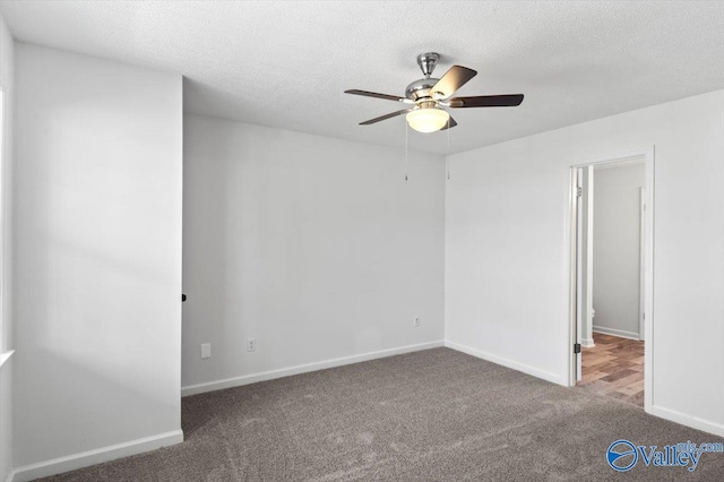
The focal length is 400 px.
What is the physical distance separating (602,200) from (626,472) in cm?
452

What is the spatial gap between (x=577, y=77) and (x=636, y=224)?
3.89m

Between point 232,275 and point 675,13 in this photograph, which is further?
point 232,275

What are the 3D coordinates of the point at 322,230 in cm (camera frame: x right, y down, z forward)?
(-41, -11, 418)

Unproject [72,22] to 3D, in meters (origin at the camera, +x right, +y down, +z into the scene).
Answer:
(-1.47, -1.11, 2.01)

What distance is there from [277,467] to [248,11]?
2.50 meters

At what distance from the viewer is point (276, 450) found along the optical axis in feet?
8.41

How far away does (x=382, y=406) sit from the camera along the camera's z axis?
3223mm

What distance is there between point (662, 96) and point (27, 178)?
4.25 metres

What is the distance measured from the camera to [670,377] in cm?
303

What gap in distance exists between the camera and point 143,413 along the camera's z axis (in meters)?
2.54

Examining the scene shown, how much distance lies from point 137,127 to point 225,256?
1.42m

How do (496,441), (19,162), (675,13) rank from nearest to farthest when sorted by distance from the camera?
(675,13)
(19,162)
(496,441)

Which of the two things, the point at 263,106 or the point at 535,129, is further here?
the point at 535,129

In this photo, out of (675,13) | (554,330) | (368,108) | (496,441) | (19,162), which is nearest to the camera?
(675,13)

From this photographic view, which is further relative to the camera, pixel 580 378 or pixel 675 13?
pixel 580 378

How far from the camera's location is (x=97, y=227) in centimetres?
240

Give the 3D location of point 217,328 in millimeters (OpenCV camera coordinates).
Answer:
(-1309, 796, 3590)

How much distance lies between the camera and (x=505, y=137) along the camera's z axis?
164 inches

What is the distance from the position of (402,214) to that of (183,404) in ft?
9.72

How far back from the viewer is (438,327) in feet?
16.5

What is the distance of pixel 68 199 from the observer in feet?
7.65

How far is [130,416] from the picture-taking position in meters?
2.50
